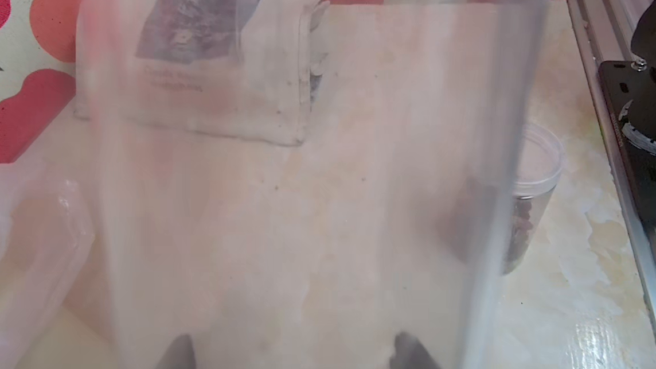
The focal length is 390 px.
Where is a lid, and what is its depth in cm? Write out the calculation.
Pixel: (539, 151)
Edges: (535, 195), (546, 130)
Size in the image = √((546 − 535)² + (195 − 130)²) = 66 px
Real size ≈ 4.5 cm
Depth = focal length × real size ÷ size in the image = 390 × 4.5 ÷ 66 = 26.6 cm
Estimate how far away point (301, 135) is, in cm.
37.4
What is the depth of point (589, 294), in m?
0.30
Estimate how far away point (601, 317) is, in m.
0.29
